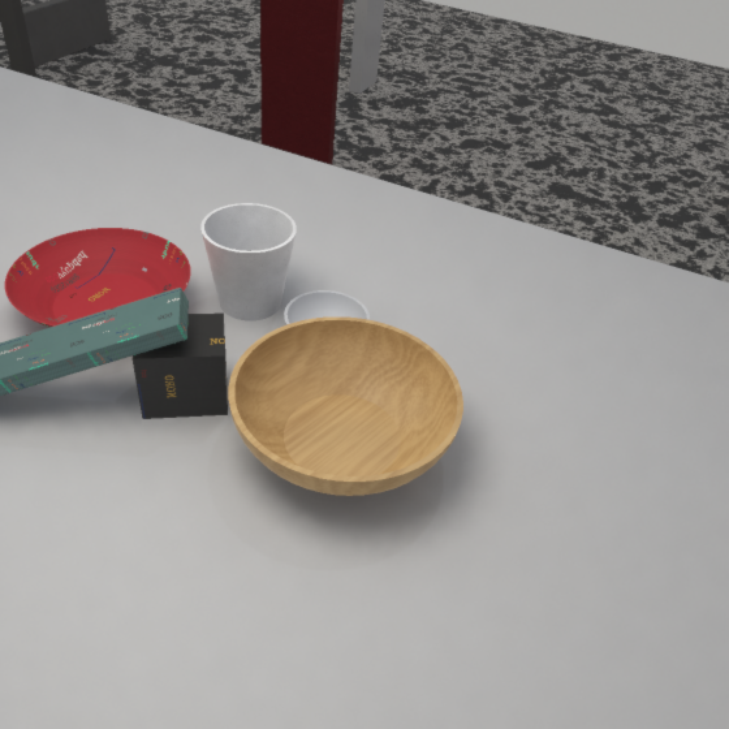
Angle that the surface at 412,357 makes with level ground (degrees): 70°
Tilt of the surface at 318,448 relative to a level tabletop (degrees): 0°
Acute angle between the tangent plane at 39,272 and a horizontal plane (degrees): 44°
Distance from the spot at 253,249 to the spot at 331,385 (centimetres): 18cm
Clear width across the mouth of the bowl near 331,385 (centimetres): 17cm
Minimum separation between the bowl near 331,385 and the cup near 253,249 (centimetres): 7cm
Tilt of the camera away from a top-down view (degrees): 48°
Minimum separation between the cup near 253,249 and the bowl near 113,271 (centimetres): 2cm
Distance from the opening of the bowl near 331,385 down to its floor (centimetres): 5cm
